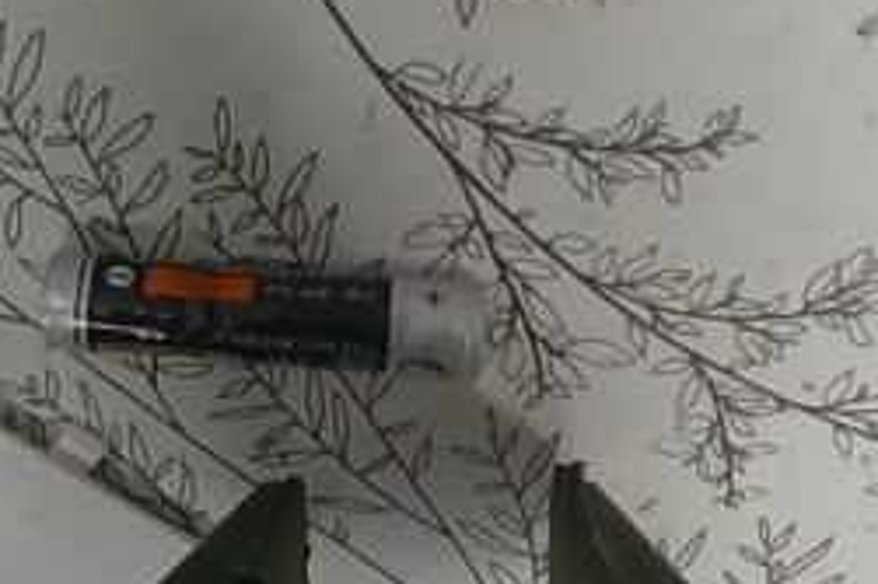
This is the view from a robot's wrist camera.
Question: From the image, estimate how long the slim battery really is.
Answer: 2 in

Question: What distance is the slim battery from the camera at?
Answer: 5 in

